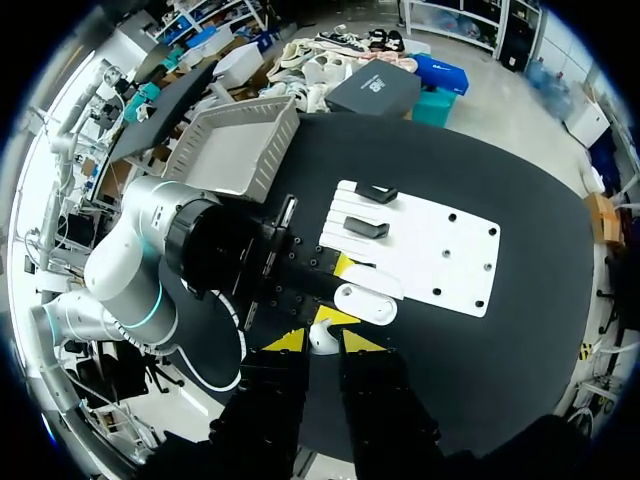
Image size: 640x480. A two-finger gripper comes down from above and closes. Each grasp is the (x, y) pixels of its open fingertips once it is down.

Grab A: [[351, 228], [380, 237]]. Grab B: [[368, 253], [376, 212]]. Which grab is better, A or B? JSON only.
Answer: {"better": "B", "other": "too_narrow"}

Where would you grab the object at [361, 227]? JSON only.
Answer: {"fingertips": [[363, 244], [369, 218]]}

